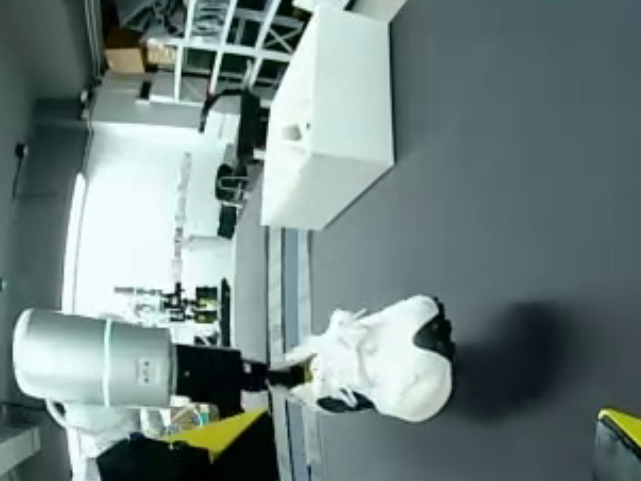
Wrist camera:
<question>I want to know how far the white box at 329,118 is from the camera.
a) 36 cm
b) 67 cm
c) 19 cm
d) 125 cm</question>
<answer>b</answer>
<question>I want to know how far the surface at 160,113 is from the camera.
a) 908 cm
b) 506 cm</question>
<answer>b</answer>
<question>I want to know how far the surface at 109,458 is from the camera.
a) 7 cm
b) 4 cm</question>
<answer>a</answer>
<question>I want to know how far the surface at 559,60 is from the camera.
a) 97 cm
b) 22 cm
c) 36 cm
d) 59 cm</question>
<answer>c</answer>
